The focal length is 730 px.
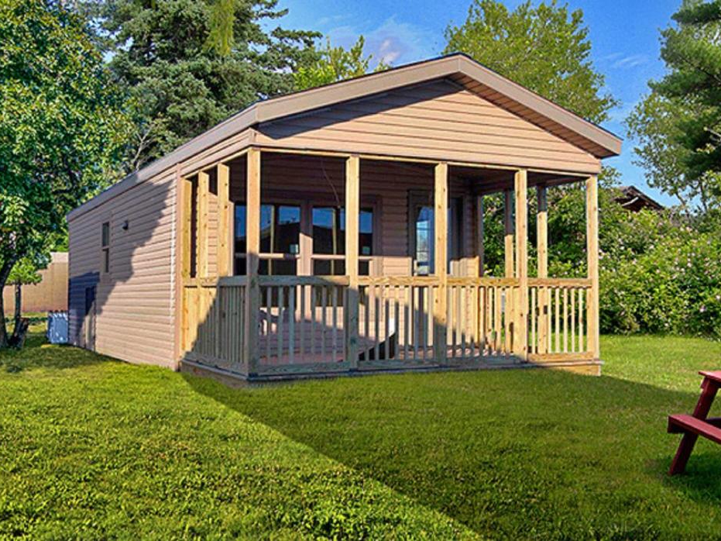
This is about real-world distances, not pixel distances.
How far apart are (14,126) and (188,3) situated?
59.9 ft

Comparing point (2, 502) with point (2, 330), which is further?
point (2, 330)

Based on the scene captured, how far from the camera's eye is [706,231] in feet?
61.2

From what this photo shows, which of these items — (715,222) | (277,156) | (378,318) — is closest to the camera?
(378,318)

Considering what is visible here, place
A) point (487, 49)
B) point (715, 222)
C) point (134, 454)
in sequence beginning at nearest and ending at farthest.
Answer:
point (134, 454) < point (715, 222) < point (487, 49)

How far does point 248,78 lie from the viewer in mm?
28204

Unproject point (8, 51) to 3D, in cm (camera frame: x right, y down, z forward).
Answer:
(-547, -340, 1135)

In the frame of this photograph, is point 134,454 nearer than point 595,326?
Yes

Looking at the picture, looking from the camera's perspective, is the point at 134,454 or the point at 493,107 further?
the point at 493,107

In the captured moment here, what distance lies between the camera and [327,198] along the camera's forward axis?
10.4m

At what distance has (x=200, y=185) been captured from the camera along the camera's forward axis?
9.20 meters

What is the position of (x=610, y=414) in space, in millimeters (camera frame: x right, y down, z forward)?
(2269, 1303, 6597)

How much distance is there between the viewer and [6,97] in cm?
1078

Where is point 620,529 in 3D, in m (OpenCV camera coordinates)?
(1.30, 1.30, 3.64)

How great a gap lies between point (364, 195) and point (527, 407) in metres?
4.74

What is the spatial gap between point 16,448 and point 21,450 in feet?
0.29

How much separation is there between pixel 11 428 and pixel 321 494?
124 inches

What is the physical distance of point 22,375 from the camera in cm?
962

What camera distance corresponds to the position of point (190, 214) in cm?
973

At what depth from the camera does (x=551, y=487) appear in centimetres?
432

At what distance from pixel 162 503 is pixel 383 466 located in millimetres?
1436

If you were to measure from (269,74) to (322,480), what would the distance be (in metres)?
27.3

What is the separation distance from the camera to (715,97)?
2215 cm
